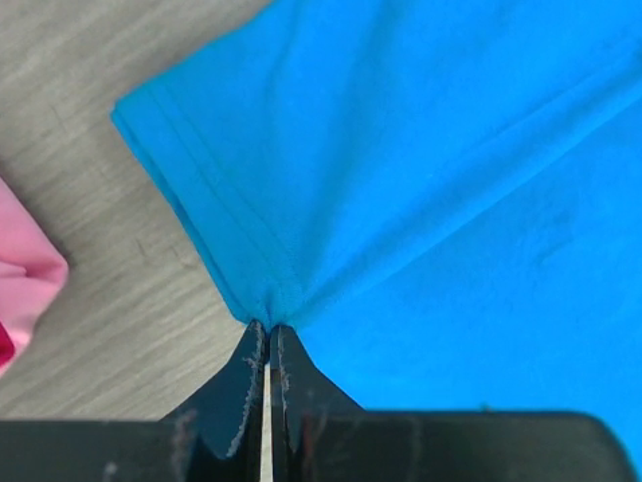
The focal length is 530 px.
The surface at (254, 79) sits twenty-three centimetres from the camera.
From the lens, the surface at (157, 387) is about twenty-five centimetres away.
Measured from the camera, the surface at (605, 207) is twenty-five centimetres away.
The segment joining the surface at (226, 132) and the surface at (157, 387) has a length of thirteen centimetres.
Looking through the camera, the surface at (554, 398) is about twenty-six centimetres away.
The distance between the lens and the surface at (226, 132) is twenty-three centimetres.
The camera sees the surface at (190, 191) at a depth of twenty-three centimetres.
